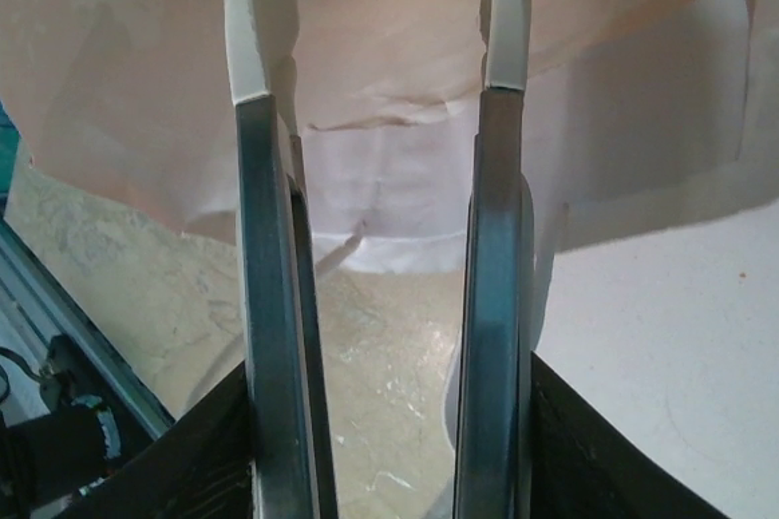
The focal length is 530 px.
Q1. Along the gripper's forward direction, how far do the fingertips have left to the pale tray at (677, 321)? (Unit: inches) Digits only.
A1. 3

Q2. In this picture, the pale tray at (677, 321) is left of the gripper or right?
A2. right

